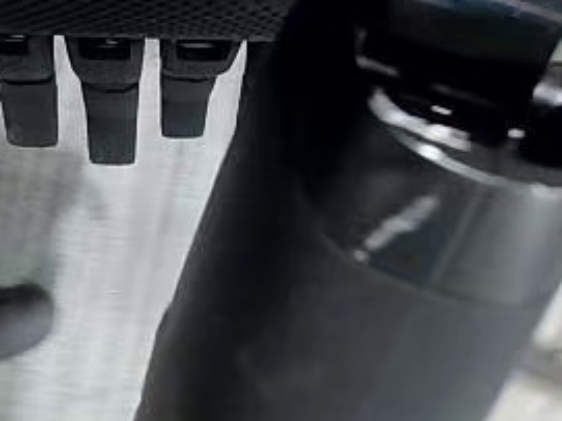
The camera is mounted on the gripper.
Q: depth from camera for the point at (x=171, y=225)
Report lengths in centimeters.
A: Roughly 66.3 cm.
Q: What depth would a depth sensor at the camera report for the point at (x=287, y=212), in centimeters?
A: Roughly 6.2 cm.
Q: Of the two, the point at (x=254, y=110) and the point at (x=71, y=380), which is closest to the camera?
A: The point at (x=254, y=110).
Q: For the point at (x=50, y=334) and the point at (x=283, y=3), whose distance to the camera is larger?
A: The point at (x=50, y=334).
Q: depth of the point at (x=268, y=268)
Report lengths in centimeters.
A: Roughly 6.5 cm.
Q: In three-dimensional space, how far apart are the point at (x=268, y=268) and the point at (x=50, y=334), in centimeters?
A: Roughly 60.4 cm.
